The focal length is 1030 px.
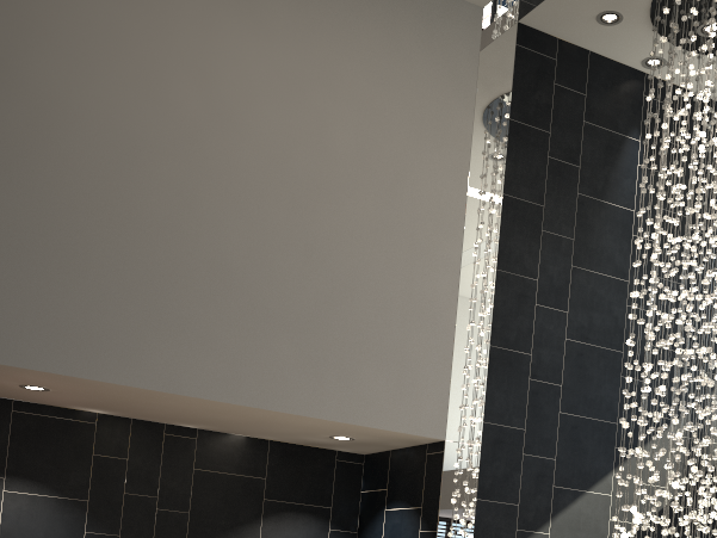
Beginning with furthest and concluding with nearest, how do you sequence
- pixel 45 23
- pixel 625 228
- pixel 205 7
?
1. pixel 625 228
2. pixel 205 7
3. pixel 45 23

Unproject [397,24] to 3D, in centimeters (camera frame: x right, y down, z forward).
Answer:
(28, -162, 776)

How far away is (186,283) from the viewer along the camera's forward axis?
21.7 ft

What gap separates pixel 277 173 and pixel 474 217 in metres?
1.50

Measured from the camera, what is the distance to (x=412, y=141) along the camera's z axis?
299 inches

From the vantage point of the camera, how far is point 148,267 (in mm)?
6547

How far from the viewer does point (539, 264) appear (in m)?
7.87

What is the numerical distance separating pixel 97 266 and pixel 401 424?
7.30ft

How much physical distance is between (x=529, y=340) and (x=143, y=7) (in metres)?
3.36

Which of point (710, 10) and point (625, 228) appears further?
point (625, 228)

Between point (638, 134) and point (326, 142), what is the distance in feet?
8.94

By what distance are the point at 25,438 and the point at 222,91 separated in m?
2.68

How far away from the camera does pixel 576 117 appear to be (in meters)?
8.31

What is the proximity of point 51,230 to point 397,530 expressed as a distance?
3.19 m

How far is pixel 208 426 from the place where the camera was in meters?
7.61

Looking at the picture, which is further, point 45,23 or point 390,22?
point 390,22

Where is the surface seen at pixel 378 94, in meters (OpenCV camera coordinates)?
(0.14, -1.14, 7.56)

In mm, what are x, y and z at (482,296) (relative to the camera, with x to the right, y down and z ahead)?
(891, 199, 7578)

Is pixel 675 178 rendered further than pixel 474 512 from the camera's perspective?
Yes

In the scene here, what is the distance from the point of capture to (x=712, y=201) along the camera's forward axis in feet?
23.7

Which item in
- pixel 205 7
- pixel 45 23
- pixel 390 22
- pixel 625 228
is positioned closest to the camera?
pixel 45 23

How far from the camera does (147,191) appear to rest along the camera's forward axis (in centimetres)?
666

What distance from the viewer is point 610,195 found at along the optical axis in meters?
8.30
